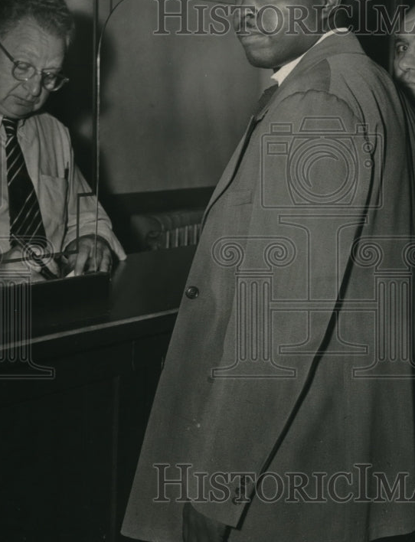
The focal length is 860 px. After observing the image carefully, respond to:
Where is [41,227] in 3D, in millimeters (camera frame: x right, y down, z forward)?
(-348, -91, 1825)

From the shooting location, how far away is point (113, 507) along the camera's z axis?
5.89 ft

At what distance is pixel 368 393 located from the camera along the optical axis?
5.38 feet

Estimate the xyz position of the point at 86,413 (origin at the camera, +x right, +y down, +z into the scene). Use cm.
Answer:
(-24, 29, 176)

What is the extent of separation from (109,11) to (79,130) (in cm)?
45

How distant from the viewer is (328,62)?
1.58 metres

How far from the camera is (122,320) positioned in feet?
5.89

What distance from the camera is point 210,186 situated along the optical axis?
260cm

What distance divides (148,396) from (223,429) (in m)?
0.35

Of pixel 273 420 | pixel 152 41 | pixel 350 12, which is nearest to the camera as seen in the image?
pixel 273 420

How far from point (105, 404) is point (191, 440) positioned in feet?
0.65

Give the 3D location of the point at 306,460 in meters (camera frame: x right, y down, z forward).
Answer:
(0.19, 0.36, 1.63)

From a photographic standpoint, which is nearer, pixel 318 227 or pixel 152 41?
pixel 318 227

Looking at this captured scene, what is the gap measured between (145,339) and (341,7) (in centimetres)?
79

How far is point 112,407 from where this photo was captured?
1.80 m

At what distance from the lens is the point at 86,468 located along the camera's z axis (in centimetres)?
176

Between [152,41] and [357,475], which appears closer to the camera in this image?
[357,475]

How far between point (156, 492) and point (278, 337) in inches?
18.2

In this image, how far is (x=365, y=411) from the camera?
1627 mm

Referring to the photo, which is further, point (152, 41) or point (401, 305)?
point (152, 41)

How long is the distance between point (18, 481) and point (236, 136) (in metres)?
1.29

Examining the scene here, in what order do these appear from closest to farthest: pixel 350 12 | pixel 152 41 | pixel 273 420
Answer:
pixel 273 420, pixel 350 12, pixel 152 41

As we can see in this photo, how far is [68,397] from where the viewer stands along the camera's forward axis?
1.73 m
